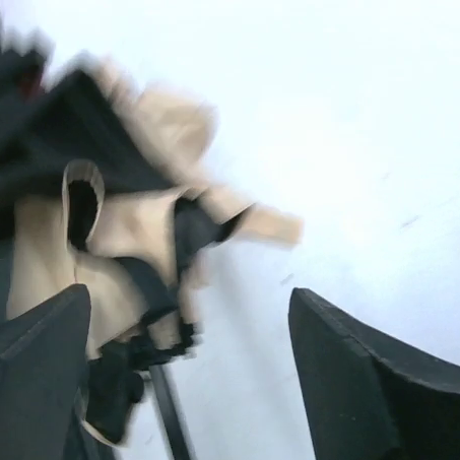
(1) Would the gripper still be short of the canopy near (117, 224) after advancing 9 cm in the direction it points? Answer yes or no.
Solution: No.
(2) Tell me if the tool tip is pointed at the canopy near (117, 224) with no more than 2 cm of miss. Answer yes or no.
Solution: No.
